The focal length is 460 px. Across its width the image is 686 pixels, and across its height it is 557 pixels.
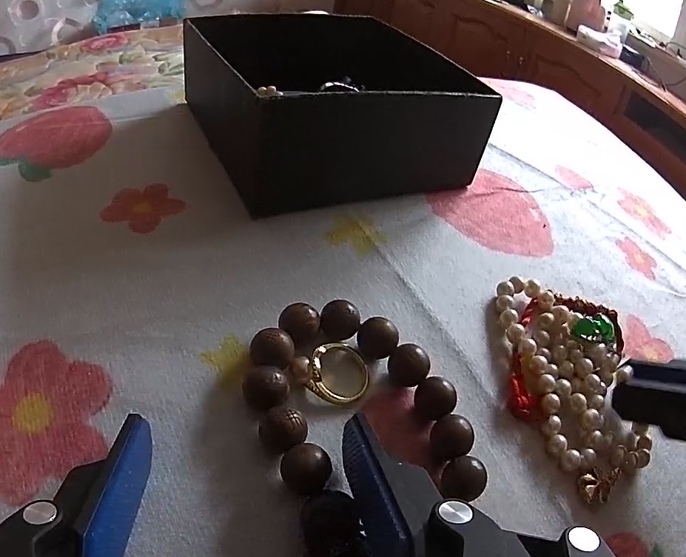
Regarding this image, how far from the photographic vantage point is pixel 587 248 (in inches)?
9.11

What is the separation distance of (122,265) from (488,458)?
0.482 ft

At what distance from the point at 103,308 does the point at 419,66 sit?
0.214 metres

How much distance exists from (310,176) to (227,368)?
0.088m

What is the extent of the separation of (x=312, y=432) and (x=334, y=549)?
0.037 metres

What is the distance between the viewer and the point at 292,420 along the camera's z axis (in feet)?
0.391

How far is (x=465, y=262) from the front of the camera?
19.6 centimetres

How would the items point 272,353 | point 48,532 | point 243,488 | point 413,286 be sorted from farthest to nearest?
1. point 413,286
2. point 272,353
3. point 243,488
4. point 48,532

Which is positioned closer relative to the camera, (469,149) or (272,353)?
(272,353)

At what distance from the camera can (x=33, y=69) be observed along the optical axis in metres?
0.906

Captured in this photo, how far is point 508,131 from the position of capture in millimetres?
317

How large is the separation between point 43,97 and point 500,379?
1.078 meters

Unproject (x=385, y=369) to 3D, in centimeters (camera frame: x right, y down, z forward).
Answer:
(1.5, 3.0, 14.9)

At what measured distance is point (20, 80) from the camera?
0.864 m

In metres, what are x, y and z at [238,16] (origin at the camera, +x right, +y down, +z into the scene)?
(-0.053, -0.154, 0.229)

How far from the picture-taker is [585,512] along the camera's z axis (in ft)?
0.409

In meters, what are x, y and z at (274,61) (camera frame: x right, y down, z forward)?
(-0.036, -0.134, 0.256)

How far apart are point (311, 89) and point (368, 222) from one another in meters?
0.126

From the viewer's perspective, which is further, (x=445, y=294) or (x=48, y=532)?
(x=445, y=294)

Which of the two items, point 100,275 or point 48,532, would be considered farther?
point 100,275

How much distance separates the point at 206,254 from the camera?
169 millimetres

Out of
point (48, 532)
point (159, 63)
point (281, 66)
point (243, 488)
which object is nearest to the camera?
point (48, 532)

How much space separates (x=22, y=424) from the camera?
0.106 meters
